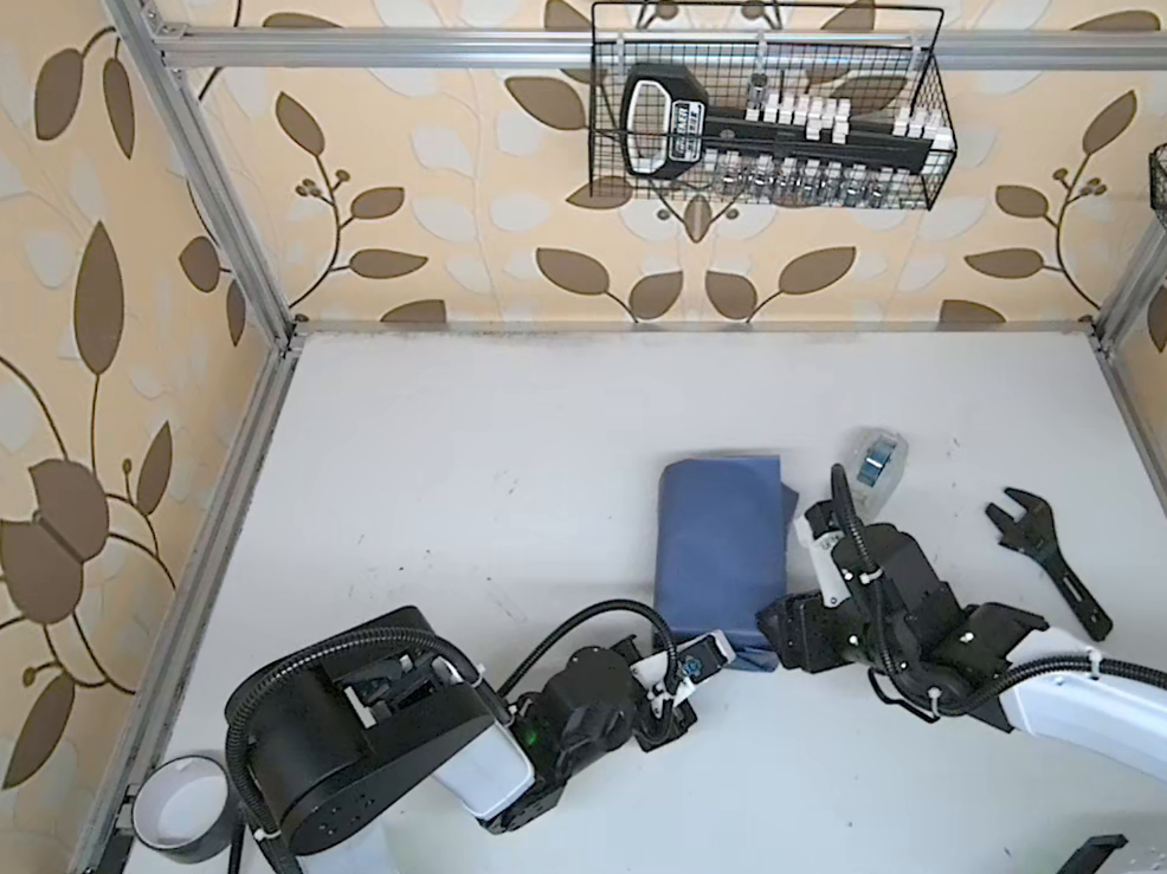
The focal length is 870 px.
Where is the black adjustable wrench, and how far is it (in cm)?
(1031, 533), 100.7 cm
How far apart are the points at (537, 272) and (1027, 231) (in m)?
0.65
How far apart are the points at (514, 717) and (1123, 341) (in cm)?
100.7
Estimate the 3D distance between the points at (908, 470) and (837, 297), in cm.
28.0
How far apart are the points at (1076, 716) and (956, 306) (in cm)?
78.5
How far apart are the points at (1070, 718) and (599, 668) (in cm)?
34.5
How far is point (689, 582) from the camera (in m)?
0.90
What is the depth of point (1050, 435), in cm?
111.0
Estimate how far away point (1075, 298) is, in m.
1.22
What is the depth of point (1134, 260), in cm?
116.7
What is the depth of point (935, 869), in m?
0.80
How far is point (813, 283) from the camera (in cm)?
120.6
